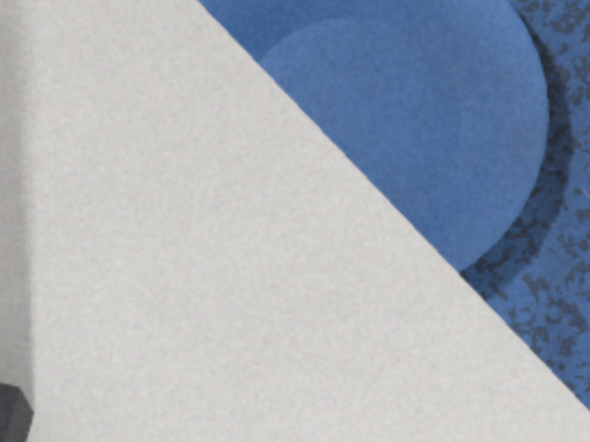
### Give me the range from the camera to the spot at pixel (x=376, y=155). Measure in centimetres. Answer in JSON.
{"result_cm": 138.3}

### What's the distance to the spot at pixel (x=367, y=372) from the camera position? Measure in centimetres. Answer in JSON.
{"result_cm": 76.7}

### At what distance from the camera does the spot at pixel (x=48, y=35) appear? Measure in centimetres. Answer in JSON.
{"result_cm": 79.7}

### More than 60 cm between the camera and the spot at pixel (x=447, y=230)? Answer in JSON.
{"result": true}

### The spot at pixel (x=397, y=342) is how far from the camera? Measure in centimetres. Answer in JSON.
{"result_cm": 76.9}

### how far away is the spot at pixel (x=447, y=230) from the spot at pixel (x=376, y=155)
Measure in centimetres. Answer in JSON.
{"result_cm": 5.6}

### Find the distance between the spot at pixel (x=367, y=372) and the spot at pixel (x=161, y=247). Measure in centimetres. Answer in JSON.
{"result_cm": 7.0}

